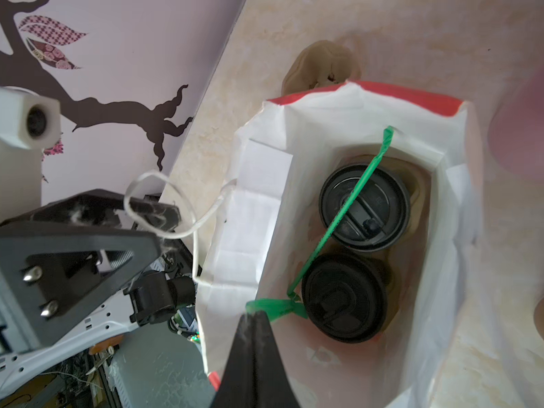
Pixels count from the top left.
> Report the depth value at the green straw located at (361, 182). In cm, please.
21.0 cm
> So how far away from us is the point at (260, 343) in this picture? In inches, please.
3.0 in
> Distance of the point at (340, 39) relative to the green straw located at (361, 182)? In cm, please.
31.2 cm
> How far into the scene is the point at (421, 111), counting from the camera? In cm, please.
11.1 cm
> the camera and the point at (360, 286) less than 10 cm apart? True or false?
False
